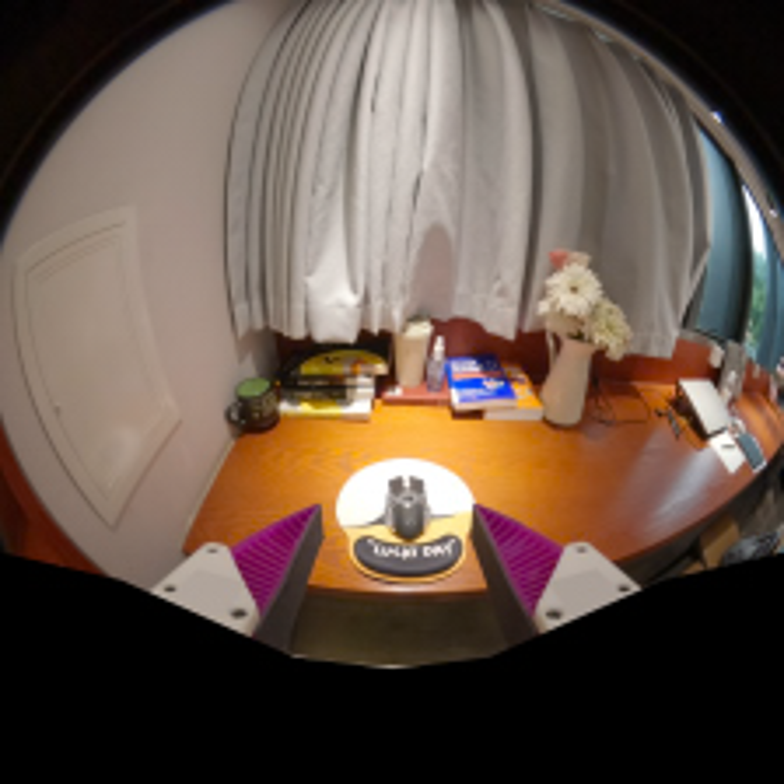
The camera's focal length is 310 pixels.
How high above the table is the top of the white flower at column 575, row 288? 36.8 centimeters
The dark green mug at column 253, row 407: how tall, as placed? 10.1 centimeters
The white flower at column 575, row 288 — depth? 48.6 centimeters
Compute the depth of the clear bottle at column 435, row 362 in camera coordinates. 69.6 centimeters
